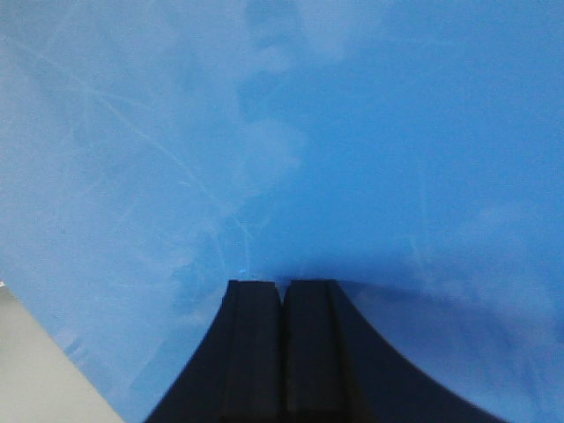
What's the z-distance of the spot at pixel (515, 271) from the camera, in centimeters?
11.0 centimeters
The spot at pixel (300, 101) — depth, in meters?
0.101 meters
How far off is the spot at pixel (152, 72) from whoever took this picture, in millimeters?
101 millimeters
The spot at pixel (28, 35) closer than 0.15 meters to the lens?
Yes
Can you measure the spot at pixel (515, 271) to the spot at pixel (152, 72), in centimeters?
10.1 centimeters
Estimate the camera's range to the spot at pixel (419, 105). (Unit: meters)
0.097 meters
